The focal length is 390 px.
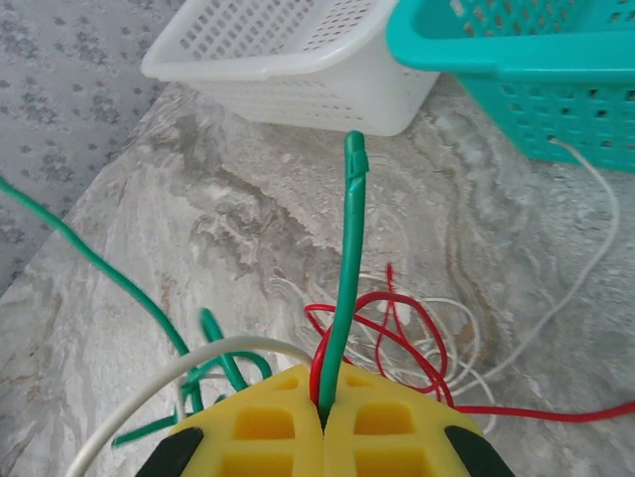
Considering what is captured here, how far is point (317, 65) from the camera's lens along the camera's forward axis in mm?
187

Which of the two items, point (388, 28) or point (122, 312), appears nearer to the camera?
point (388, 28)

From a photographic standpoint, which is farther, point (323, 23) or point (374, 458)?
point (323, 23)

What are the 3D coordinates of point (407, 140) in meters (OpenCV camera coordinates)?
(0.063, -0.070, 0.276)

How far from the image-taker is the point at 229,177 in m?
0.374

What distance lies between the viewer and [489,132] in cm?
24.3

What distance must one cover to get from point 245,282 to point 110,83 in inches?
19.50

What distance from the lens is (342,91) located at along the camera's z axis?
22.7cm

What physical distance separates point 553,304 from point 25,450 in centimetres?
42.3

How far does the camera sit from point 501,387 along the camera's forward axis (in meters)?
0.173

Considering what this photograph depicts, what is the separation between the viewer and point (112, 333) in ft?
1.148

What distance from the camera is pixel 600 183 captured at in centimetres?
19.3

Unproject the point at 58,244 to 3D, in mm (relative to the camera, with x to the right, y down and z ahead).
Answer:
(-350, 8, 515)

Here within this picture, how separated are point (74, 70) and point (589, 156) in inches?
25.77

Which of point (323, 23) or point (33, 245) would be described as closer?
point (323, 23)

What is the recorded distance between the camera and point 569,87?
13.8 cm

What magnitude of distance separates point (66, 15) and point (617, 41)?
66.9 cm
